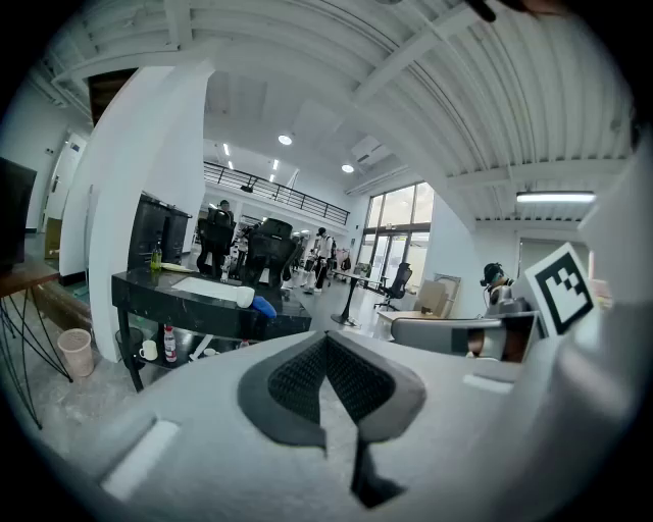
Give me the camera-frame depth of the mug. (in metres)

0.64

